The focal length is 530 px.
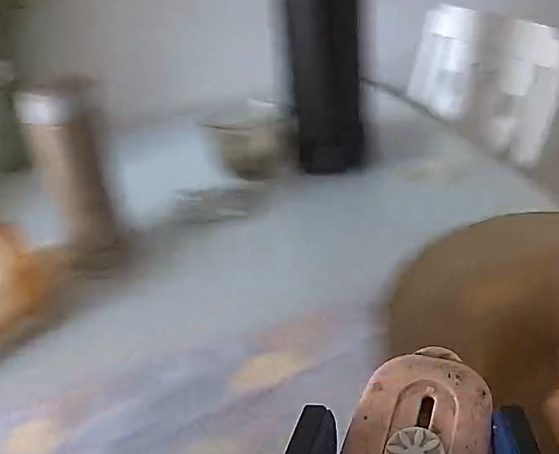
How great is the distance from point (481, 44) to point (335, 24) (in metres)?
0.39

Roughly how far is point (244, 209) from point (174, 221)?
82 millimetres

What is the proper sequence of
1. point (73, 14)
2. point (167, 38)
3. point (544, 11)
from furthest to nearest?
1. point (544, 11)
2. point (167, 38)
3. point (73, 14)

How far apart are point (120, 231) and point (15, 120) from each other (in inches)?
20.36

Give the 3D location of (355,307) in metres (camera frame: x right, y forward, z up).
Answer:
(0.062, 0.423, -0.065)

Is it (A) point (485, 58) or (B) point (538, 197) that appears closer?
(B) point (538, 197)

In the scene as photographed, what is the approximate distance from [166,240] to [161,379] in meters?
0.21

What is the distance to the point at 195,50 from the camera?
0.98m

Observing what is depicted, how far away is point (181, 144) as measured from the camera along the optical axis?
2.760ft

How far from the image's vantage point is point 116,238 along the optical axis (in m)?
0.53

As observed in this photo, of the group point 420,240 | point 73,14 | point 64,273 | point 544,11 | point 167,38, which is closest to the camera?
point 420,240

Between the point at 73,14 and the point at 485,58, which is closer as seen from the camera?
the point at 485,58

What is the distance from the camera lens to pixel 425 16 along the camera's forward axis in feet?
3.45

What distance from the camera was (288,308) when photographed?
0.43 metres

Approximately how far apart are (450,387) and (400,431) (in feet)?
0.06

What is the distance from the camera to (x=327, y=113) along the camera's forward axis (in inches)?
24.11

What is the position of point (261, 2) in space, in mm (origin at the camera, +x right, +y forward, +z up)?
(-54, 965, 435)

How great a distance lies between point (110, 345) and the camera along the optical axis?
42.6cm

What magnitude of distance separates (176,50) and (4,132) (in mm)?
360

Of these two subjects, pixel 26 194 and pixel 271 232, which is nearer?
pixel 271 232

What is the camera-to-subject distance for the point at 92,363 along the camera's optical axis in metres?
0.41

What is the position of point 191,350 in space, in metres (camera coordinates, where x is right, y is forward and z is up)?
(-0.072, 0.406, -0.094)

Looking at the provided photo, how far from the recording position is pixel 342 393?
34.1 cm
